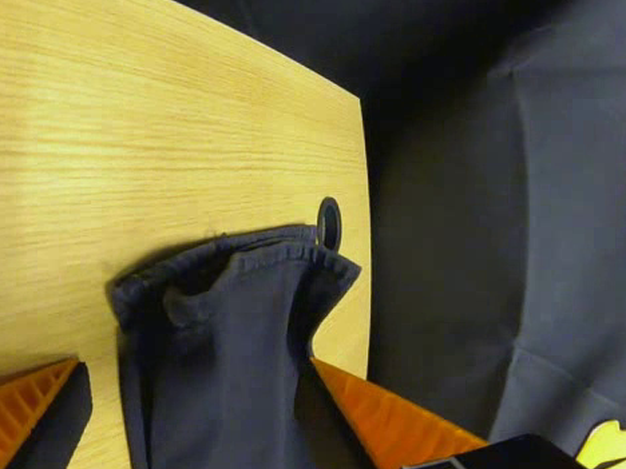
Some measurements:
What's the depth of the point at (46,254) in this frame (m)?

0.125 metres

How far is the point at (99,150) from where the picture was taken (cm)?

14.6 centimetres

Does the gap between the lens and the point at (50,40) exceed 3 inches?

yes

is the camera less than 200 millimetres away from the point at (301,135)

no

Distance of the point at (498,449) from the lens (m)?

0.084 metres

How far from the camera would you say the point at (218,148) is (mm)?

220 millimetres

